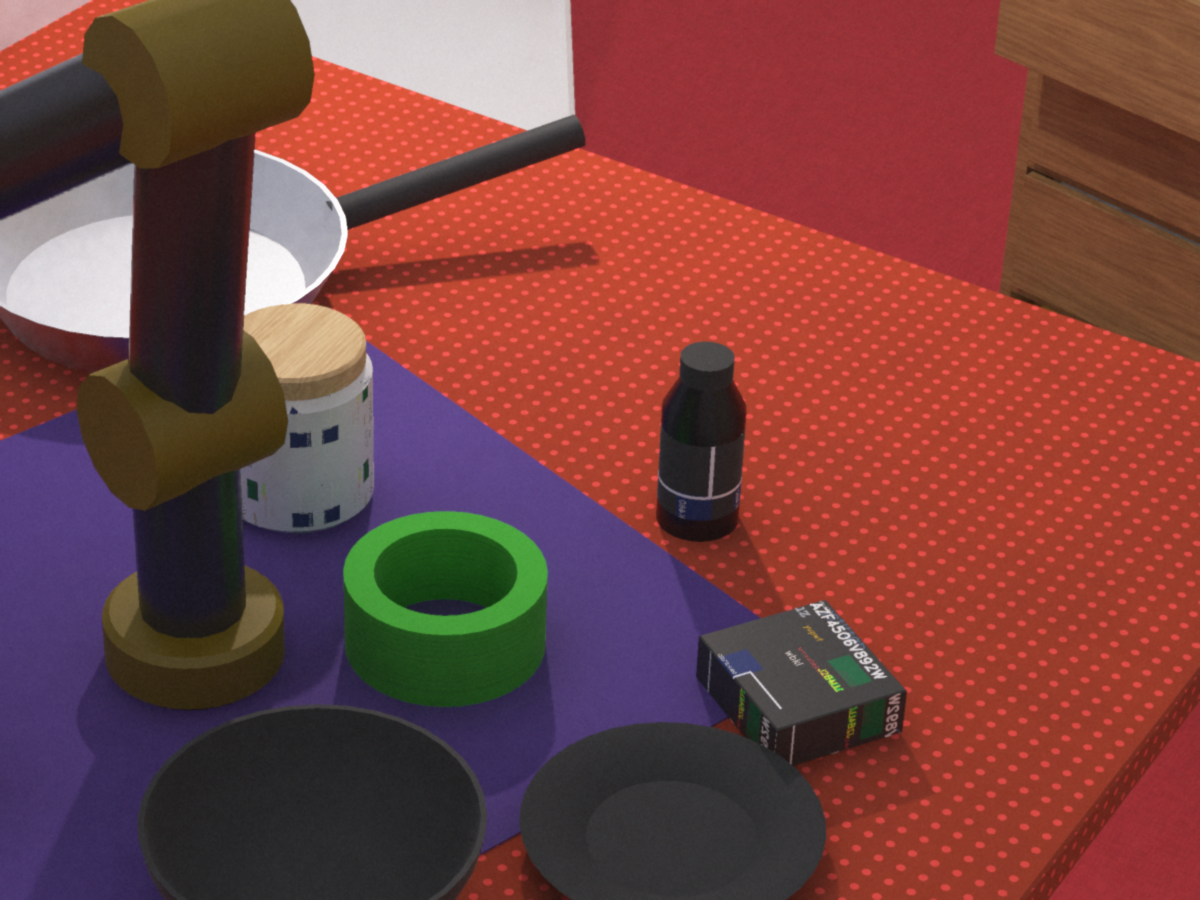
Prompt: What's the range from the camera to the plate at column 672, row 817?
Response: About 1.52 m.

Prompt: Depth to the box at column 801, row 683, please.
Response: 1.57 m or so.

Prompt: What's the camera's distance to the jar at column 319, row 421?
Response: That's 1.66 m.

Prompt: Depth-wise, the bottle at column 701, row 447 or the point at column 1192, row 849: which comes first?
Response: The bottle at column 701, row 447 is closer to the camera.

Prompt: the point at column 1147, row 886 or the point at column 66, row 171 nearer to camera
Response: The point at column 66, row 171.

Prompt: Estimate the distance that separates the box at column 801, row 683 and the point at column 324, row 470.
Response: 0.30 m

